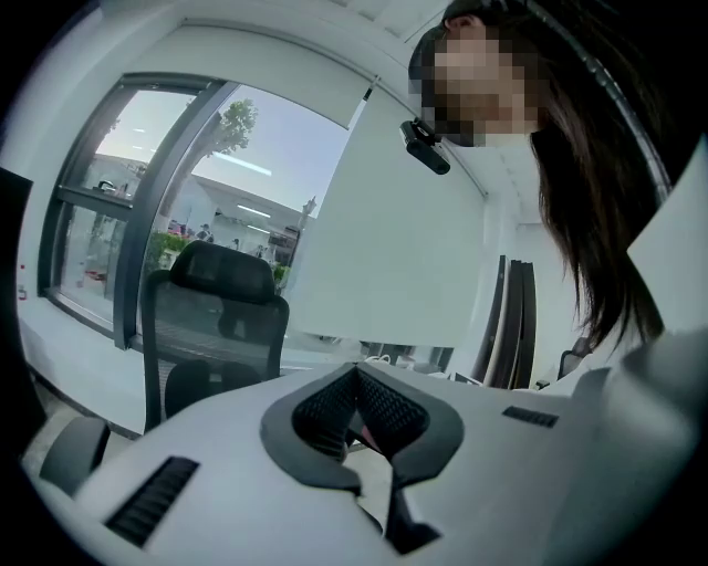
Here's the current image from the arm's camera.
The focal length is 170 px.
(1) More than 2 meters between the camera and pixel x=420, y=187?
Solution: no
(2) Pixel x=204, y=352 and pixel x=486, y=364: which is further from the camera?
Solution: pixel x=486, y=364
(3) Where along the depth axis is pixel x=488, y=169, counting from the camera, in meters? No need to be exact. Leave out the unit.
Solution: 1.3
